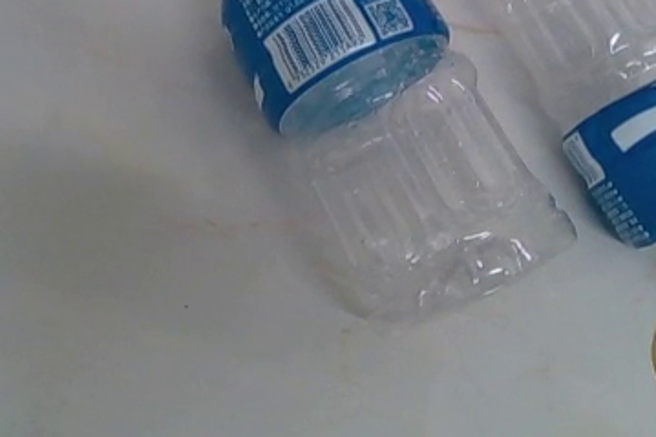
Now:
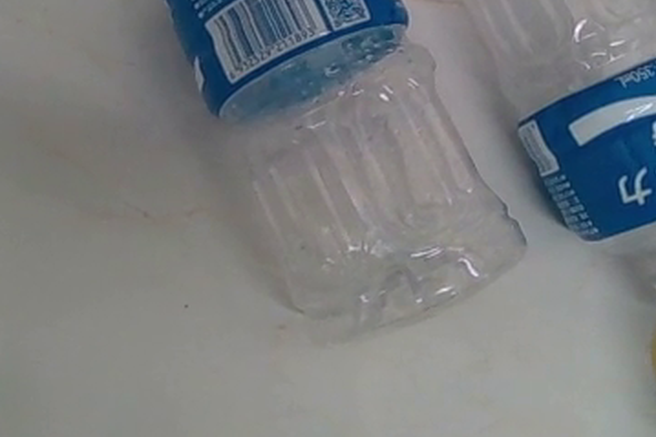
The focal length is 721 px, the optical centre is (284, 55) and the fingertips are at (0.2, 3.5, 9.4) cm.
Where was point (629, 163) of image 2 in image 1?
out of view
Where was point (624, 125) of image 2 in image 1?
out of view
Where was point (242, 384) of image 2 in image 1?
[309, 384]
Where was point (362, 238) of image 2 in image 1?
[417, 226]
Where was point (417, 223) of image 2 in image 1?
[468, 208]
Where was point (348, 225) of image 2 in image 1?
[402, 215]
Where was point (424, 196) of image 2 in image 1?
[474, 184]
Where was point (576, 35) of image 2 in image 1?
[611, 48]
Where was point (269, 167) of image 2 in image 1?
[327, 166]
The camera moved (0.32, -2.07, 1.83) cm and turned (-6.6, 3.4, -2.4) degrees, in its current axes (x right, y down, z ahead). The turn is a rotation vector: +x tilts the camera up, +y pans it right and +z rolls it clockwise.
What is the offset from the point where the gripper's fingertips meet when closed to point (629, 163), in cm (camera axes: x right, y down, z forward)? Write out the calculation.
Same point in image 1: out of view, so can't triangulate
Depth ~ 22.5 cm
Right of the camera = (x - centre x) * depth / focal length = (629 - 284) * 22.5 / 721 = 10.8 cm
Down from the camera = (y - centre y) * depth / focal length = (163 - 55) * 22.5 / 721 = 3.4 cm
From the fingertips = (right, down, depth) - fingertips = (10.8, 3.4, 22.5) - (0.2, 3.5, 9.4) = (10.6, -0.1, 13.1) cm
Is that point where the fingertips would close? no
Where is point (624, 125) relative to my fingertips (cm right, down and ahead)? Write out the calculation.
Same point in image 1: out of view, so can't triangulate
Depth ~ 22.7 cm
Right of the camera = (x - centre x) * depth / focal length = (624 - 284) * 22.7 / 721 = 10.7 cm
Down from the camera = (y - centre y) * depth / focal length = (125 - 55) * 22.7 / 721 = 2.2 cm
From the fingertips = (right, down, depth) - fingertips = (10.7, 2.2, 22.7) - (0.2, 3.5, 9.4) = (10.5, -1.3, 13.3) cm
Is that point where the fingertips would close? no
